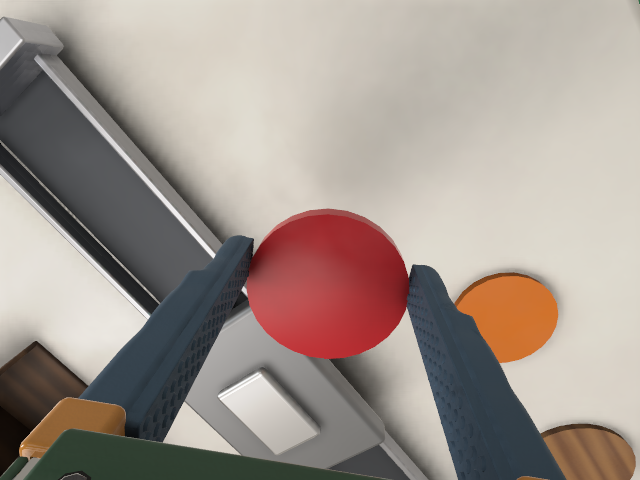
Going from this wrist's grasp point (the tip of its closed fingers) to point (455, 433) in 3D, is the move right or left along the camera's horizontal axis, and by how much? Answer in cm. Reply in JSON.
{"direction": "right", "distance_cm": 2.9}

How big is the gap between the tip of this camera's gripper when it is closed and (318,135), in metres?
0.11

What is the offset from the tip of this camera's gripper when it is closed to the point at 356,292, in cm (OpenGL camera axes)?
(1.1, -1.0, 0.9)

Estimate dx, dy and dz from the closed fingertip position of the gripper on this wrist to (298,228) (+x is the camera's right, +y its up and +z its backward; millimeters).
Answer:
(-13, 17, 15)

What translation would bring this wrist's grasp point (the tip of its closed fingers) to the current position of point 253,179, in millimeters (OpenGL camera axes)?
(-50, 54, -93)

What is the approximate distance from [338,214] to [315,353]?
2.64 inches

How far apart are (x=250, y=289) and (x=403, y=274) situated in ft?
0.21

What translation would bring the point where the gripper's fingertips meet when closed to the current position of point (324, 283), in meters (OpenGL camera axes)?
(-0.003, -0.006, 0.010)

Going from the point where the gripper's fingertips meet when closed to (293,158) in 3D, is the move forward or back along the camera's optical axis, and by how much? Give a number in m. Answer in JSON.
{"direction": "forward", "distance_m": 0.086}

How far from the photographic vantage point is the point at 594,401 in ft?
1.02

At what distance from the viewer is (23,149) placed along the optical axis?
0.835 ft

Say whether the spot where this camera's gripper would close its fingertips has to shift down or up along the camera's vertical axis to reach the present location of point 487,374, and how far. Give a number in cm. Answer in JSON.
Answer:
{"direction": "down", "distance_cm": 2.3}

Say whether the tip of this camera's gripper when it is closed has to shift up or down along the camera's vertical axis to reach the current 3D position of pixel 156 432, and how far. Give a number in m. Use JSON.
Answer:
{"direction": "down", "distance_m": 0.028}

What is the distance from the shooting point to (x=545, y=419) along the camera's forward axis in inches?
12.65

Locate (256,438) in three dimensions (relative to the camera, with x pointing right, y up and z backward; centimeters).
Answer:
(-4.8, -15.1, -28.9)

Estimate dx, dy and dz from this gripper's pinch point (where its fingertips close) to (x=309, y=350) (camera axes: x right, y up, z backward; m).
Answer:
(-0.009, -0.038, -0.006)

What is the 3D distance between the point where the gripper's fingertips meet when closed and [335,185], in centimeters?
10.4

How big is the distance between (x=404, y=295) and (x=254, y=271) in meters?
0.06

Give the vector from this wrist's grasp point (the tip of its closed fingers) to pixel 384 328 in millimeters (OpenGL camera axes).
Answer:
(24, -27, 1)

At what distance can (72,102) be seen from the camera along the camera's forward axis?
0.23 metres
